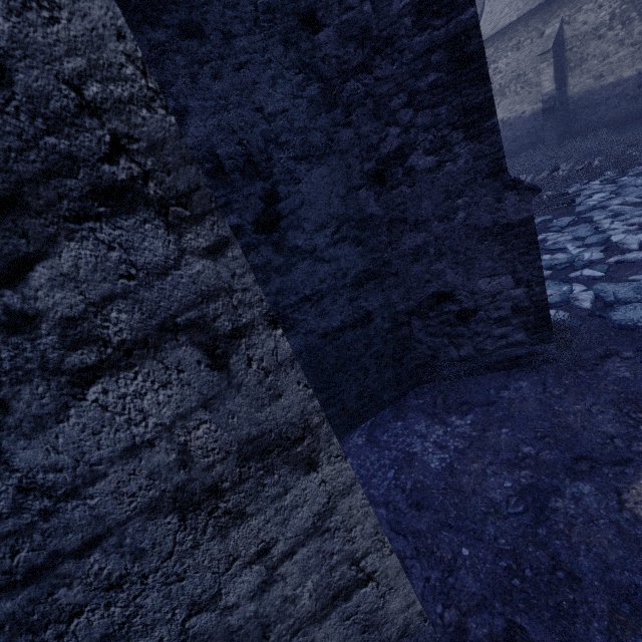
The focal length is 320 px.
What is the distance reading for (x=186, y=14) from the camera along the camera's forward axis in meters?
2.68

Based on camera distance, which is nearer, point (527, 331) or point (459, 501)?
point (459, 501)

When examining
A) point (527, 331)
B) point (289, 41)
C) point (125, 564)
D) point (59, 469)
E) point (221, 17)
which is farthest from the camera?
point (527, 331)

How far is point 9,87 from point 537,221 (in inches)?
414

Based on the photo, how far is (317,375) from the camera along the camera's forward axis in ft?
12.9

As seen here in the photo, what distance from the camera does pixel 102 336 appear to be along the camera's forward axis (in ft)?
2.61

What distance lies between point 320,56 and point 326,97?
1.13ft

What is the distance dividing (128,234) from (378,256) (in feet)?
11.1

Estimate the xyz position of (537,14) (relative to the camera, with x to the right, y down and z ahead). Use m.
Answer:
(11.20, -15.87, 16.62)

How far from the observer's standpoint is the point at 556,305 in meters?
5.06

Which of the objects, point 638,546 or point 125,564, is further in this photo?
point 638,546

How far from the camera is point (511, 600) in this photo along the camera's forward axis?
227 centimetres

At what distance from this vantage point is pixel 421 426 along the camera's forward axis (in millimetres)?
3957

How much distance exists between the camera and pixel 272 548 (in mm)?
1142

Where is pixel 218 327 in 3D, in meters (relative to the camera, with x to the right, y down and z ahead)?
(-0.29, 0.02, 0.91)

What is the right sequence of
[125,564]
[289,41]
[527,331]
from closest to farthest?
[125,564] → [289,41] → [527,331]

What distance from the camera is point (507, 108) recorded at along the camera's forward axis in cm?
1995

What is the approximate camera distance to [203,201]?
0.83 meters

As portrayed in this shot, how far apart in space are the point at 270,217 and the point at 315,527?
283 centimetres

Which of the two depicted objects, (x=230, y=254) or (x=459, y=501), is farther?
(x=459, y=501)

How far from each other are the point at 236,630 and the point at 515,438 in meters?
3.21

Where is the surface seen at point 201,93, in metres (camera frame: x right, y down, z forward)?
(-1.06, -2.01, 2.84)

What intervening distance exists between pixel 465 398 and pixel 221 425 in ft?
12.6
